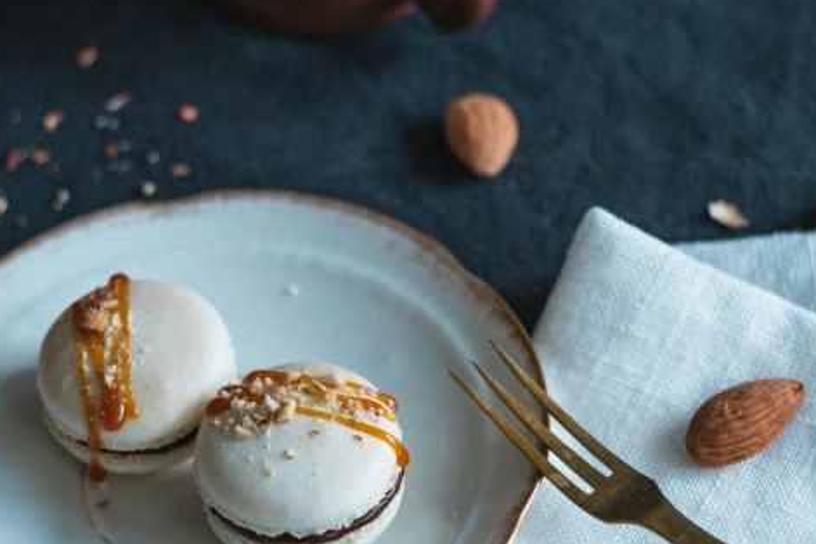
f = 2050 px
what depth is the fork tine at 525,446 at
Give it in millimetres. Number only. 421
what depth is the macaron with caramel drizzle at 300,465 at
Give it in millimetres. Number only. 408
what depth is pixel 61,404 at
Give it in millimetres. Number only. 431
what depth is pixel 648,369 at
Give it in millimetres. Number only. 446
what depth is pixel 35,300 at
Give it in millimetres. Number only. 466
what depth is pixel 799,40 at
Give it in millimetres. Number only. 531
